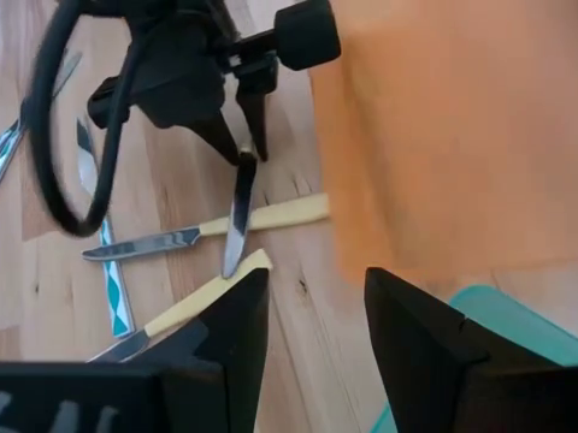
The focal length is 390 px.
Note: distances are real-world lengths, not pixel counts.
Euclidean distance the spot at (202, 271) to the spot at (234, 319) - 240 millimetres
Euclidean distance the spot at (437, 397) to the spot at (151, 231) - 296 millimetres
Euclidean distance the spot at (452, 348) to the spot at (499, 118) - 293 millimetres
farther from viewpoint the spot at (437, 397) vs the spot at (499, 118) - the spot at (499, 118)
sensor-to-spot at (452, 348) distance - 64 millimetres
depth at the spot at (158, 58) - 221 millimetres
